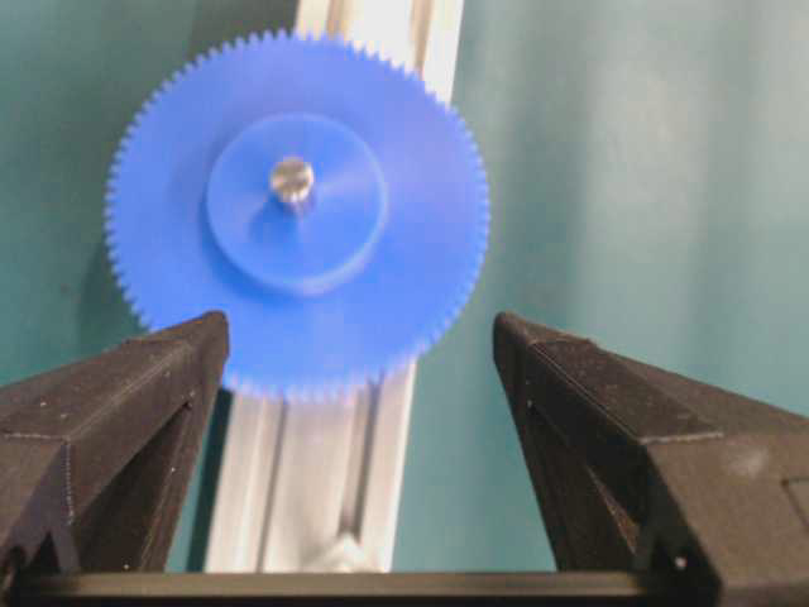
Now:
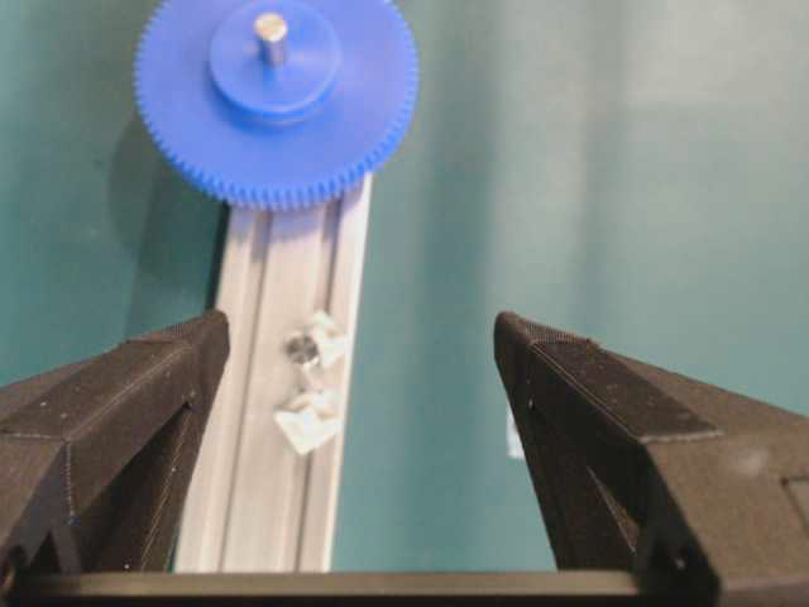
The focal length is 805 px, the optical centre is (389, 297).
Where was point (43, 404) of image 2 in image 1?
on the gripper
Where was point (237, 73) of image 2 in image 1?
[243, 225]
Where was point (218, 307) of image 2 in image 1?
[213, 514]
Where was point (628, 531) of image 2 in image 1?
on the gripper
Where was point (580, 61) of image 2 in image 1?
[703, 147]
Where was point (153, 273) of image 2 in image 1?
hidden
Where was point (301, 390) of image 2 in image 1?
out of view
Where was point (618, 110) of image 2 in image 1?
[749, 221]
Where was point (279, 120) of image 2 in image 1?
[302, 290]
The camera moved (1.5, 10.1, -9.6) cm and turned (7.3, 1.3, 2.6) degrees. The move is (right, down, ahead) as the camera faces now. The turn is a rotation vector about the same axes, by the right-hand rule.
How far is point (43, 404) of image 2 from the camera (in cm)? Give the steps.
Match in image 1: it moves with the camera, so can't triangulate
Depth ~ 10.4 cm
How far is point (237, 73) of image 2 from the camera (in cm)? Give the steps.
Match in image 1: (243, 225)
Lens distortion: small
Without the rotation = (243, 225) rotated by (-7.3, -1.3, -2.6) degrees = (224, 335)
Shift in y = 335 - 73 = 262 px
Pixels from centre = 335 - 297 = 38 px
Depth = (focal length * move down - pixels from centre * move ahead) / shift = (805 * 10.1 - 38 * (-9.6)) / 262 = (8130.5 - (-364.8)) / 262 = 8495.3 / 262 = 32.4 cm
